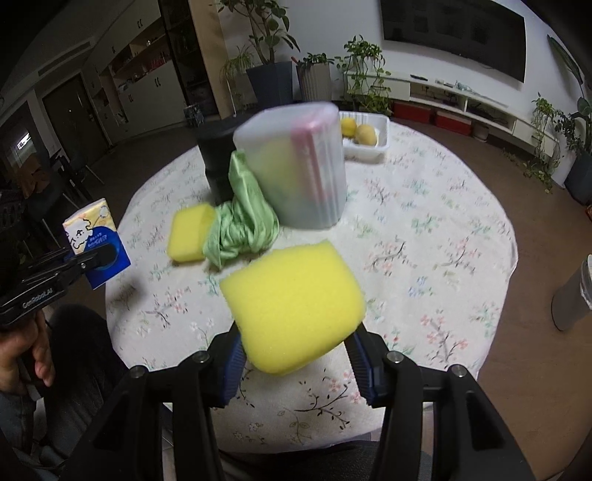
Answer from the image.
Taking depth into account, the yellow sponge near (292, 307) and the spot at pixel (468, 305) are 19.1 centimetres apart.
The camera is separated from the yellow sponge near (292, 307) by 10.0 centimetres.
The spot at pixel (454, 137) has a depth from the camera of 131.9 centimetres.
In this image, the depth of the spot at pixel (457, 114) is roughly 126.0 centimetres.
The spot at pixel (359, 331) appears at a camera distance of 9.9 centimetres.
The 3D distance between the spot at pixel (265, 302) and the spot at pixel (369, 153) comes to 32.7 centimetres.
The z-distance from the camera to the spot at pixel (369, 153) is 33.2 centimetres.
